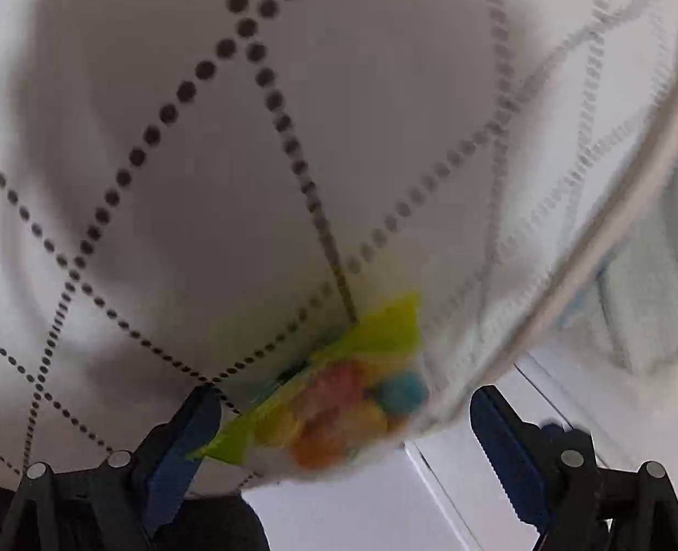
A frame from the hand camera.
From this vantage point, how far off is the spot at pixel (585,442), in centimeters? About 6.5 centimeters.
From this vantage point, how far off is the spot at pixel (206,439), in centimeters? About 9.5 centimeters.
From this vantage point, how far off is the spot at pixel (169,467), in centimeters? About 6.8 centimeters.
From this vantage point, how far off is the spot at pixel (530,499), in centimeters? About 6.0 centimeters.
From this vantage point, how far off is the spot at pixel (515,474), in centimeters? About 7.0 centimeters.
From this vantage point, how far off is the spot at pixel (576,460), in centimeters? About 5.9 centimeters.
